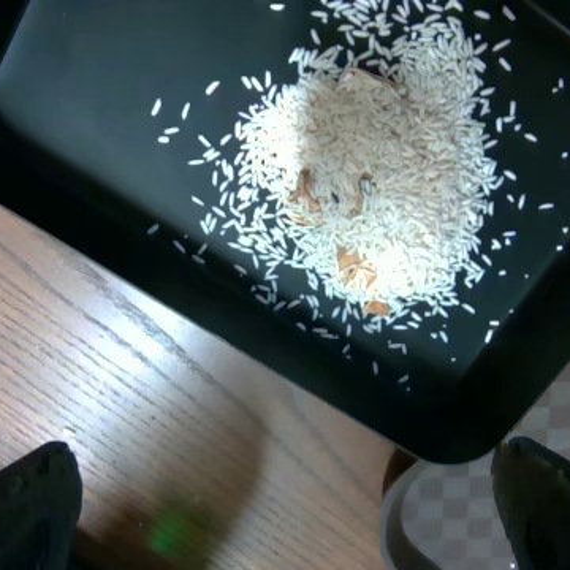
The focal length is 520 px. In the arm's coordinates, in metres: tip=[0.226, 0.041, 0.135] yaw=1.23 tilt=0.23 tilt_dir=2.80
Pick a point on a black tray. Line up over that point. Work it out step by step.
Black tray: at (22, 116)
Going straight down, the gripper lands at: (280, 288)
Offset right in the image: about -0.112 m
Offset up in the image: about 0.074 m
Image right, in the arm's axes = (cos(yaw), sin(yaw)) = (cos(1.23), sin(1.23)) = (0.334, 0.942)
Image up, in the arm's axes = (-sin(yaw), cos(yaw)) = (-0.942, 0.334)
Move = offset right * image right + offset up * image up = -0.112 * (0.334, 0.942) + 0.074 * (-0.942, 0.334) = (-0.107, -0.081) m
New position = tip + move = (0.226, 0.041) + (-0.107, -0.081) = (0.119, -0.040) m
Distance to move = sqrt((-0.107)^2 + (-0.081)^2) = 0.134 m
Lined up already (within 0.02 m)? 0.134 >= 0.02, so no
